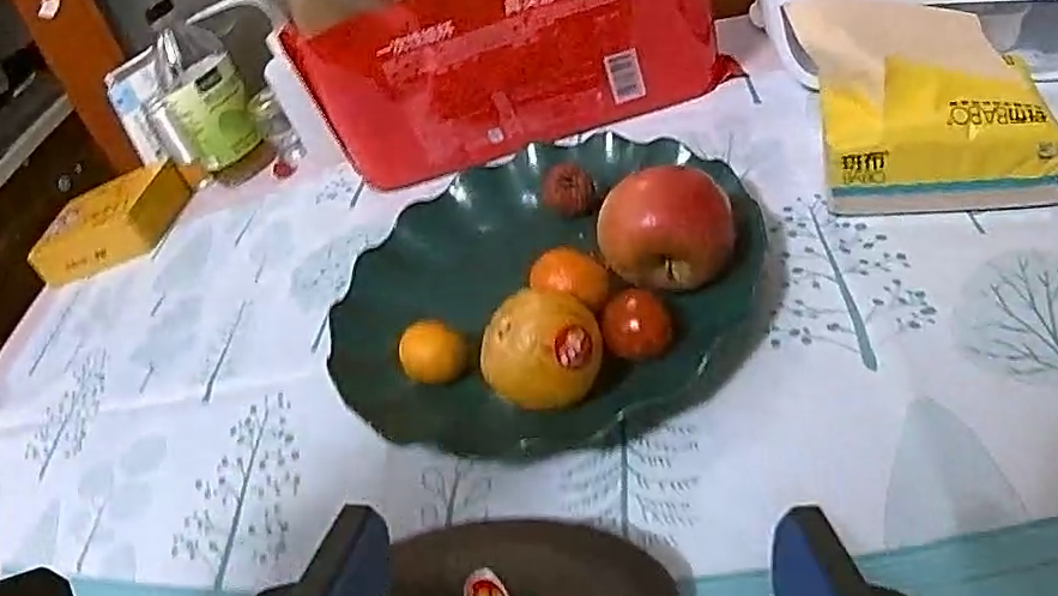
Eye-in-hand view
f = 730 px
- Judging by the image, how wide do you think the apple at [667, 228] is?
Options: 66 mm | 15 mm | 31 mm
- 66 mm
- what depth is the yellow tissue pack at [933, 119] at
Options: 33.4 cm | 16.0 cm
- 33.4 cm
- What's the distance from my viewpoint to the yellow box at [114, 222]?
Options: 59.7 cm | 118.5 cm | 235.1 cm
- 59.7 cm
